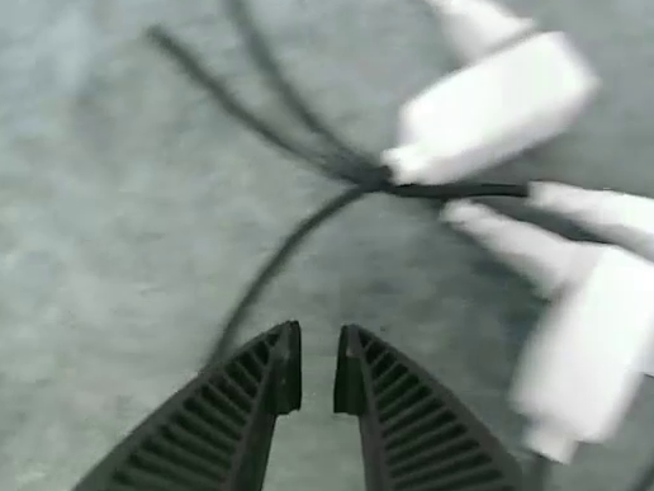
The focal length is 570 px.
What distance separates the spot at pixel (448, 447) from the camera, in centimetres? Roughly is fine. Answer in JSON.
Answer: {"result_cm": 9}
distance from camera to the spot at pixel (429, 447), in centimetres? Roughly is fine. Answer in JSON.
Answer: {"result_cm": 9}
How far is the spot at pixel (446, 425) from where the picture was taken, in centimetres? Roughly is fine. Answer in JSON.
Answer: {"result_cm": 10}
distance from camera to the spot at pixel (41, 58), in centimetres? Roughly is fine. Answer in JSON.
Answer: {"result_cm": 20}
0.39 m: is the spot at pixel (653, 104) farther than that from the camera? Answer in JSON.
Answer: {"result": false}
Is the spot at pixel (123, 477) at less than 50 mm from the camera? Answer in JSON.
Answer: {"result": false}
